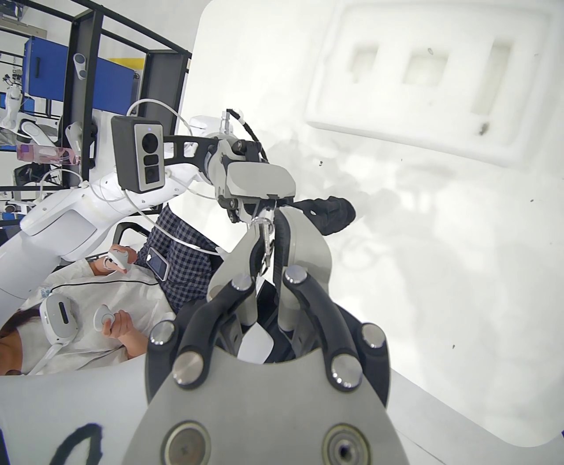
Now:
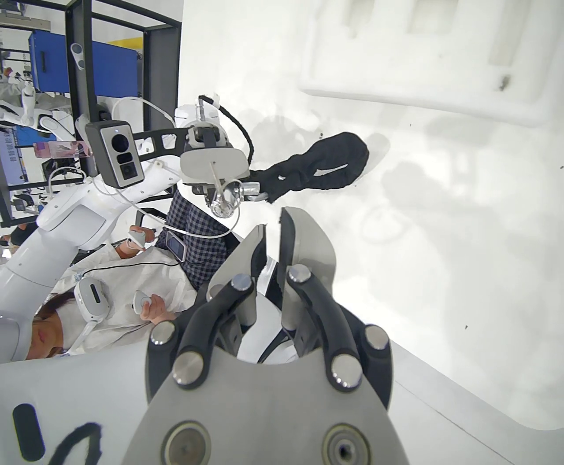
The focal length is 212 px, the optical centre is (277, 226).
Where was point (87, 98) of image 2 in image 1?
[83, 108]
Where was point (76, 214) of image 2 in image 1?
[66, 220]
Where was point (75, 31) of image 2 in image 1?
[79, 42]
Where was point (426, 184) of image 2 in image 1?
[416, 211]
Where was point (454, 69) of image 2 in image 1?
[441, 115]
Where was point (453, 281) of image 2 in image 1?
[441, 301]
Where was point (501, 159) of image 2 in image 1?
[480, 192]
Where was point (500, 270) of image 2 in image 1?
[483, 291]
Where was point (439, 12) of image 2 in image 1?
[430, 68]
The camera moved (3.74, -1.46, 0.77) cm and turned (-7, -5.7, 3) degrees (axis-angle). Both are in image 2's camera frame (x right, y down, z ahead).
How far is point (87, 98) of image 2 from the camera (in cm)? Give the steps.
Same point in image 1: (83, 108)
Lens distortion: too large to triangulate
Depth ≈ 72.0 cm
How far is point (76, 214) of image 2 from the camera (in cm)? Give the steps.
Same point in image 1: (66, 220)
Lens distortion: too large to triangulate
Depth ≈ 37.8 cm
